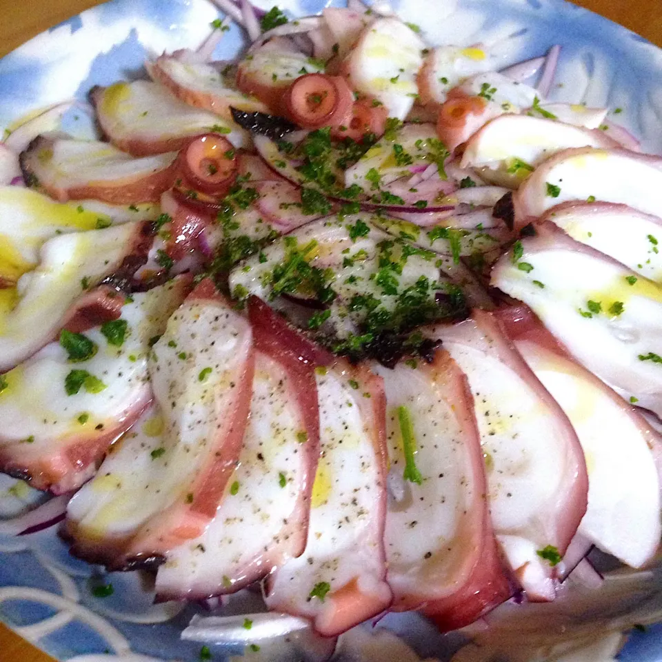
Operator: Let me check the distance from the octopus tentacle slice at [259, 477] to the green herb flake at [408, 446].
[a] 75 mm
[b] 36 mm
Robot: b
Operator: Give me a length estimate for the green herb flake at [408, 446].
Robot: 19 mm
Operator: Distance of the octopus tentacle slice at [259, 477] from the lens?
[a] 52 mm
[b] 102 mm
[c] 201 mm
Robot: c
